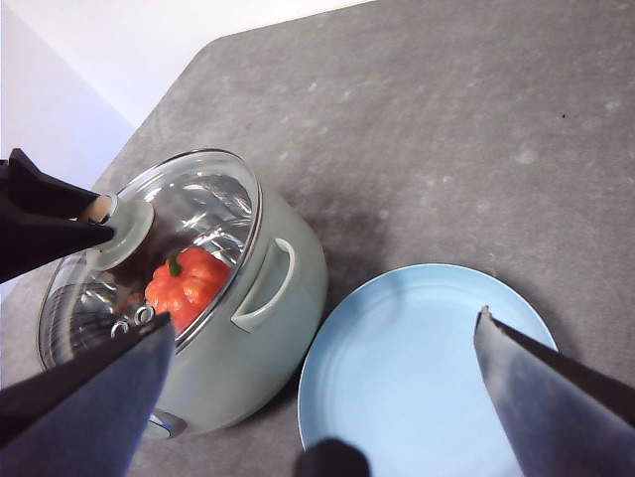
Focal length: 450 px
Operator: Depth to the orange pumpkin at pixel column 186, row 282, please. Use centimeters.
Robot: 40.1 cm from the camera.
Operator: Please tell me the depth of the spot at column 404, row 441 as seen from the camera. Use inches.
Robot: 13.3 in.
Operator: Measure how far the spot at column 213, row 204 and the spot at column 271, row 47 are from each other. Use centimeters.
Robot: approx 50.1 cm
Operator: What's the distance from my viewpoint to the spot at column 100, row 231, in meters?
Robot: The spot at column 100, row 231 sits about 0.342 m away.
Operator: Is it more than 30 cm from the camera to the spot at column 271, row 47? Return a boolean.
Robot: True
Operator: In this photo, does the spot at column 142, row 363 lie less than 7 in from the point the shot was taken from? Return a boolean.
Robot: True
